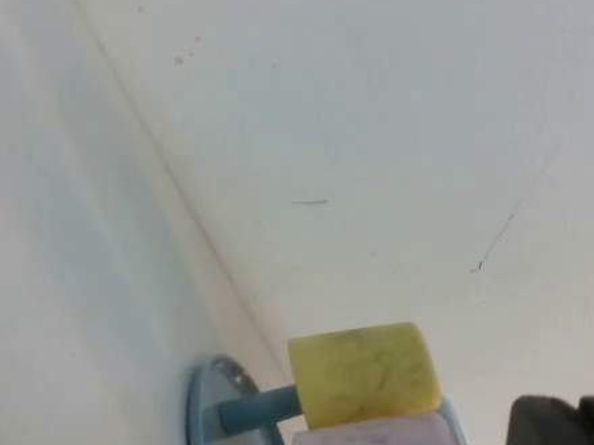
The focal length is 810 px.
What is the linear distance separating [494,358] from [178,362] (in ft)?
1.01

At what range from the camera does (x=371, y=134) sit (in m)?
0.59

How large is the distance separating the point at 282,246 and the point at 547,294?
0.22 metres

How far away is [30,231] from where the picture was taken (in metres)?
0.40

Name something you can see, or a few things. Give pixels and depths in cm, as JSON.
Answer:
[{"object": "stand", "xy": [212, 444], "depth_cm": 47.9}]

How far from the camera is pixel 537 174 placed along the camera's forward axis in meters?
0.61

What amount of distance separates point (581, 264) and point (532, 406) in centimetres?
57.5

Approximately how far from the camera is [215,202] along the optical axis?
617 mm

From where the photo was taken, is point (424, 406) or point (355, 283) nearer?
point (424, 406)

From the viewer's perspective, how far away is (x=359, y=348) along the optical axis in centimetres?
49.6

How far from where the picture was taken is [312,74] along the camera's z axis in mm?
569

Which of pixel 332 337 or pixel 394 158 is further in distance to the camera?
pixel 394 158

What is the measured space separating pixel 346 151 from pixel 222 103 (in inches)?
3.81

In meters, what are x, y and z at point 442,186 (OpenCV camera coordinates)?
(0.107, -0.026, 0.614)

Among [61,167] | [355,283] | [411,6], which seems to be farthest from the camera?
[355,283]

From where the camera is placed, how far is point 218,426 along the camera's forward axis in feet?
1.63

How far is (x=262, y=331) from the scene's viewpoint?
67.7 centimetres

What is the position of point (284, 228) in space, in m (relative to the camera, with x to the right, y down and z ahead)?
(-0.010, 0.005, 0.629)
